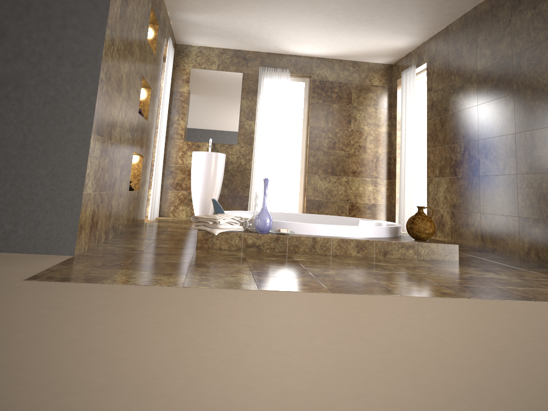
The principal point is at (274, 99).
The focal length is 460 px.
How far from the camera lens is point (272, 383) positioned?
108 centimetres

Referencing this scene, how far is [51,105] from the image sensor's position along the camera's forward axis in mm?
2808

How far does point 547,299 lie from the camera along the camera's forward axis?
2279 millimetres

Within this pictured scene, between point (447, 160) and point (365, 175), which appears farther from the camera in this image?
point (365, 175)

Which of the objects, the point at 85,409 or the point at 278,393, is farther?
the point at 278,393

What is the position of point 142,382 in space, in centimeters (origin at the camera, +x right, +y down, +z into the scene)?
(-30, 63, 104)

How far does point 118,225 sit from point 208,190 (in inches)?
92.9

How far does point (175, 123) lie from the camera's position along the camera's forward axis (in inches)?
262

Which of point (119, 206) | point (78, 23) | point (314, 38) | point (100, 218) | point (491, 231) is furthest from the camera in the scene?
point (314, 38)

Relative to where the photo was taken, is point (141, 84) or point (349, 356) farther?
point (141, 84)

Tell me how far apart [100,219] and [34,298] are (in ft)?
5.12

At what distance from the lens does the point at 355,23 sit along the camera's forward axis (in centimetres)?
562

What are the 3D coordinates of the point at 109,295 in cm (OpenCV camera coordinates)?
(-64, 77, 180)

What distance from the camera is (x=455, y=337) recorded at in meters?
1.54

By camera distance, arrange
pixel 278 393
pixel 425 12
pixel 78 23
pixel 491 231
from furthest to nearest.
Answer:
pixel 425 12, pixel 491 231, pixel 78 23, pixel 278 393

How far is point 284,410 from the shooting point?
0.95m

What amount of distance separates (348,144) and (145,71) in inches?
139

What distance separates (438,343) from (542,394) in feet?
1.23

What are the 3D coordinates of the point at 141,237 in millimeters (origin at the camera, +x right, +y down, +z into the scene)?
(-1088, 1131, 3785)

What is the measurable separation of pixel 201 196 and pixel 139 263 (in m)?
3.59

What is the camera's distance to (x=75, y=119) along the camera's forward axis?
2.81m

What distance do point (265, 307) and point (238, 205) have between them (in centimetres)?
486

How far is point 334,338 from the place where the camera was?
1445 millimetres
